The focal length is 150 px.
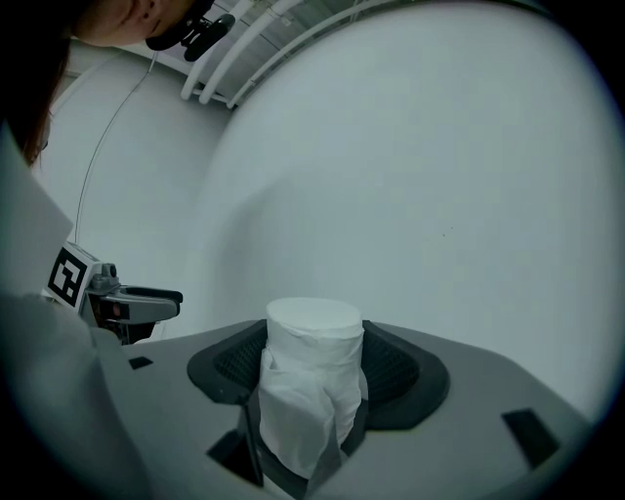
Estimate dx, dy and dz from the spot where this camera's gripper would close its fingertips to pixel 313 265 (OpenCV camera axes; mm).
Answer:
(8, -35, 63)

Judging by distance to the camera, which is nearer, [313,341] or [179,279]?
[313,341]

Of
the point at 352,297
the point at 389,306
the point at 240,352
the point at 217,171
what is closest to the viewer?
the point at 240,352

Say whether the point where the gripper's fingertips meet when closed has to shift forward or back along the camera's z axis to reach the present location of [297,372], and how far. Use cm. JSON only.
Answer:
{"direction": "back", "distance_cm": 4.2}

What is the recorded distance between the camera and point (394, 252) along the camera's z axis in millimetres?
120

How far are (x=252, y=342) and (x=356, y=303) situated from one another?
0.097m

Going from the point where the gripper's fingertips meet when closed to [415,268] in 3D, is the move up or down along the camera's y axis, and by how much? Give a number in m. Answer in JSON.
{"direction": "up", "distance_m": 0.038}

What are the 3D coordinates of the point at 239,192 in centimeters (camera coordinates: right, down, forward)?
(-19.3, -14.8, 34.8)

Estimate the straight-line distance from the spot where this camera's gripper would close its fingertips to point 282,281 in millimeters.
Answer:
97

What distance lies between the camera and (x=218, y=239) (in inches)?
15.31

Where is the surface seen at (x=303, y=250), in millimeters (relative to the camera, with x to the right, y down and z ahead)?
(-13, 1, 183)

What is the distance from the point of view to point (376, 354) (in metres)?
0.066

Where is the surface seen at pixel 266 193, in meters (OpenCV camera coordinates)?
(-0.090, -0.106, 0.264)

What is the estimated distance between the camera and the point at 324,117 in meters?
0.205

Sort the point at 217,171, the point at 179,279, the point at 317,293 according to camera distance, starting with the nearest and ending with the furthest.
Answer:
the point at 317,293, the point at 217,171, the point at 179,279

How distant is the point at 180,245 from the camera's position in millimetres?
776

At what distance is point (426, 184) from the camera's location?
0.108 meters

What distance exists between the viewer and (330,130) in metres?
0.191

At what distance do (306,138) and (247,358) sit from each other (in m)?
0.301

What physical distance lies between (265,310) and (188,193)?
113.8 centimetres

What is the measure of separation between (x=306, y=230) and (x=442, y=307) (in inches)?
6.35

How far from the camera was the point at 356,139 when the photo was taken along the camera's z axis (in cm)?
16.0

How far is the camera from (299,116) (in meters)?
0.257

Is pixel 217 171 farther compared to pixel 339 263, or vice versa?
pixel 217 171

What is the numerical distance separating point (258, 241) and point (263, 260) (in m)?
0.039

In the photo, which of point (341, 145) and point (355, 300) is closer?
point (355, 300)

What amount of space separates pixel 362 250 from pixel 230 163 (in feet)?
2.005
